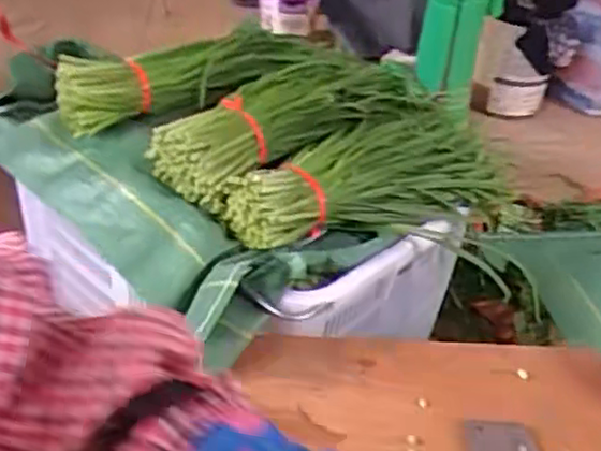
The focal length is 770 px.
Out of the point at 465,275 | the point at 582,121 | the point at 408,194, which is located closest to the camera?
the point at 408,194

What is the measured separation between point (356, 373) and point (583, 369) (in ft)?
0.851

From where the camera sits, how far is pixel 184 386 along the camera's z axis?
1.200 ft

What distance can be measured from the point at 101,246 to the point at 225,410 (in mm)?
581

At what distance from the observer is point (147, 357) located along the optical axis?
35.0 cm

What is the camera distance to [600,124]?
80.31 inches

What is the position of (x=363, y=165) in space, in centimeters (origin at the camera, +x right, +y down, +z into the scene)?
(7.8, -7.4, 94.5)

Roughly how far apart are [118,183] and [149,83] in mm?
158

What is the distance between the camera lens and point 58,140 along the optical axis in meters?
1.023

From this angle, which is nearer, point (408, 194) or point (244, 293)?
point (244, 293)

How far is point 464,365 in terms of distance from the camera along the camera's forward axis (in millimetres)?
866

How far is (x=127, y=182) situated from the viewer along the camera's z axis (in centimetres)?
93.7

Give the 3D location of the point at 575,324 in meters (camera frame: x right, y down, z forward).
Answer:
(0.447, 0.161, 1.229)

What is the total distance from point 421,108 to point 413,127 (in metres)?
0.062

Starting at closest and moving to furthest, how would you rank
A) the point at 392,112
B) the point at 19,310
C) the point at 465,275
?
the point at 19,310 < the point at 392,112 < the point at 465,275

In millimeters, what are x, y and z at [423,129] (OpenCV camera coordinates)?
(170, -133, 1058)

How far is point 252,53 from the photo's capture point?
1.112m

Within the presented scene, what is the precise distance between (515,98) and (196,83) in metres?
1.094

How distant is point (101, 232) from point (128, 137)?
0.459 ft

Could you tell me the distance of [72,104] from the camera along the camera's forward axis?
993 millimetres

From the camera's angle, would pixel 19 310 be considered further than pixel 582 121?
No

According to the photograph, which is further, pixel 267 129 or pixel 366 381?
pixel 267 129

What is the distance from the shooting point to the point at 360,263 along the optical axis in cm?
88.1
